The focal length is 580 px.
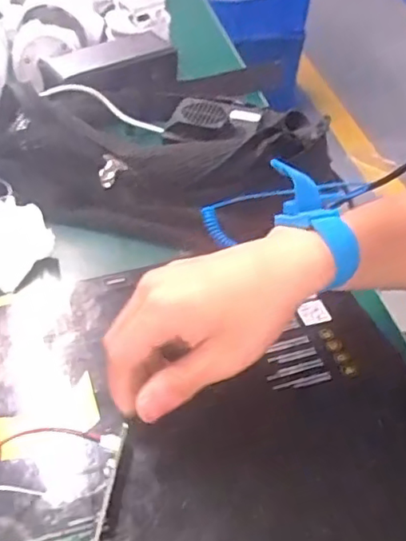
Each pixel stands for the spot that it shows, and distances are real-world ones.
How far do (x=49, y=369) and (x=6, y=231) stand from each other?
13.4cm

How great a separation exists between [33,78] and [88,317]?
32.2 cm

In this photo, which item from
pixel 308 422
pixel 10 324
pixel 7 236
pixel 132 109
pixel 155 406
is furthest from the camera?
pixel 132 109

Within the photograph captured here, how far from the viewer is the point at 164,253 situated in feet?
1.529

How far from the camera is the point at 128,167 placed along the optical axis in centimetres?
46.5

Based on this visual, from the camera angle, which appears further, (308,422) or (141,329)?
(308,422)

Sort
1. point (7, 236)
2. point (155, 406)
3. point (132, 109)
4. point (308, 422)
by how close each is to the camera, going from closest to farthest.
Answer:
point (155, 406)
point (308, 422)
point (7, 236)
point (132, 109)

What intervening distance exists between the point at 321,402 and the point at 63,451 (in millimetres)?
160

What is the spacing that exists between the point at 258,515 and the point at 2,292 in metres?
0.235

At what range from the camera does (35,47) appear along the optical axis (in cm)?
58.0

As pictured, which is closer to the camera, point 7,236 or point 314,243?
point 314,243

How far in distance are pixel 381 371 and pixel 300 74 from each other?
2.096 m

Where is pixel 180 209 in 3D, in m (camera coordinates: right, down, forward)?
(-0.019, -0.047, 0.465)

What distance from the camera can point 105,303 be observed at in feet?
1.358

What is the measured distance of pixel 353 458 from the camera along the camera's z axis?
34.0 centimetres

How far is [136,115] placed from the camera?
0.583m

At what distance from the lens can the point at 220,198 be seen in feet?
1.525

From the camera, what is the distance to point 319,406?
14.30 inches

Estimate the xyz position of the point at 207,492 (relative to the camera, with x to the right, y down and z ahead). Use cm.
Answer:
(0.2, 12.3, 31.7)

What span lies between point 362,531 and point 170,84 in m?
0.450

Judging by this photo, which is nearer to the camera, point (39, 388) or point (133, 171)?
point (39, 388)

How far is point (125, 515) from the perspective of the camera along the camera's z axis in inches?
11.85

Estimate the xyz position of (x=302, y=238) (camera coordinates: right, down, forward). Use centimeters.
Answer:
(5.4, -1.7, 33.3)
